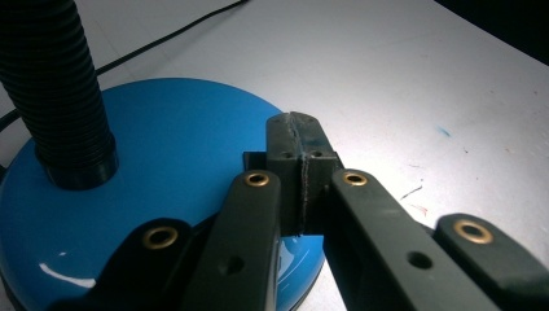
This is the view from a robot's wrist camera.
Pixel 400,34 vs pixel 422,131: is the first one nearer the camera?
No.
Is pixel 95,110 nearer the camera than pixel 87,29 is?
Yes.
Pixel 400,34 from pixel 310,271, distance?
0.342m.
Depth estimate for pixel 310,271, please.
0.116m.
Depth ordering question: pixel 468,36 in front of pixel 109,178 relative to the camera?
No.
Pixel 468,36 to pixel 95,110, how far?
0.495m.
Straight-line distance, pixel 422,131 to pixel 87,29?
0.273m.
